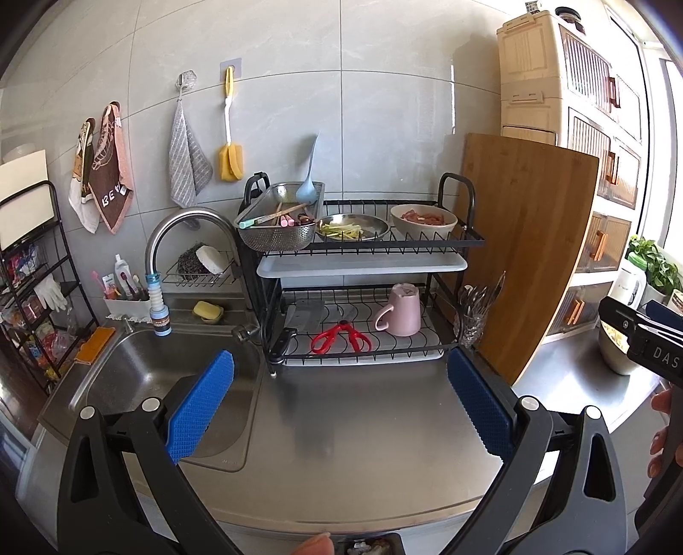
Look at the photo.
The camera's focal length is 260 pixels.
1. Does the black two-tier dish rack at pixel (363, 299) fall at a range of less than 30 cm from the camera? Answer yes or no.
No.
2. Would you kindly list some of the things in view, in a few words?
Sink, faucet, dish rack, mug, scissors, cutting board, towels
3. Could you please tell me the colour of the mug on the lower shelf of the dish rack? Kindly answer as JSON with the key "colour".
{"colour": "pink"}
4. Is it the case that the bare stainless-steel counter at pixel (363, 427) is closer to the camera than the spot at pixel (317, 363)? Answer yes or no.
Yes.
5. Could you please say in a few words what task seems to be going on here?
Tidying or handling kitchen items
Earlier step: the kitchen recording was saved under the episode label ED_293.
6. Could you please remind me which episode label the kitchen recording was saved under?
The recording was saved under the episode label ED_293.
